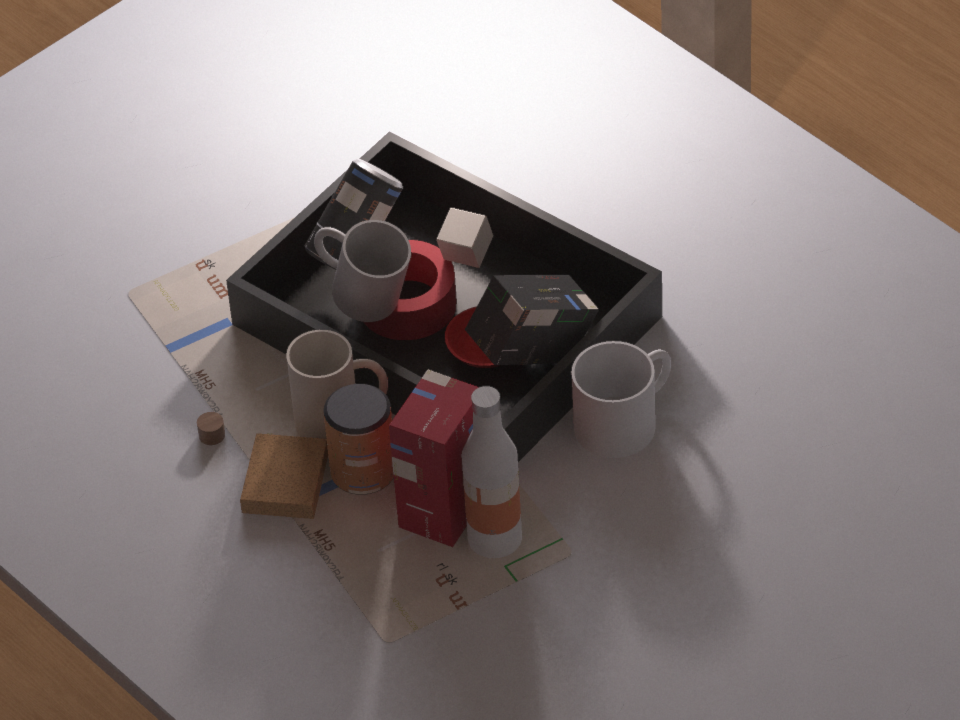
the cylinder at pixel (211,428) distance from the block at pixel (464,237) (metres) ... 0.4
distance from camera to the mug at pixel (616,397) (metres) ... 4.4
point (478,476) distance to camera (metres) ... 4.1
